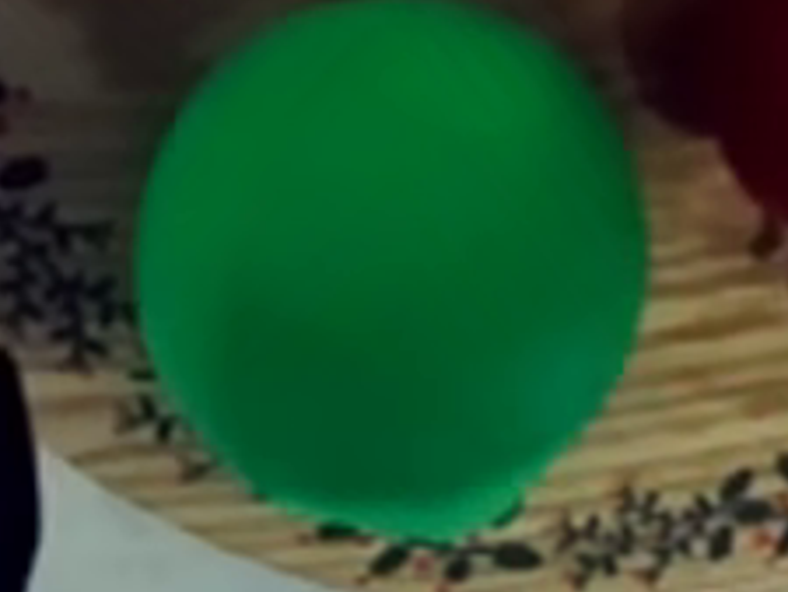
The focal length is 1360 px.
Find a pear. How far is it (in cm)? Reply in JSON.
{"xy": [386, 257], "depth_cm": 15.7}
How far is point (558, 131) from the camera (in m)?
0.160
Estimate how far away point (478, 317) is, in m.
0.158
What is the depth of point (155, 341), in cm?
17.1
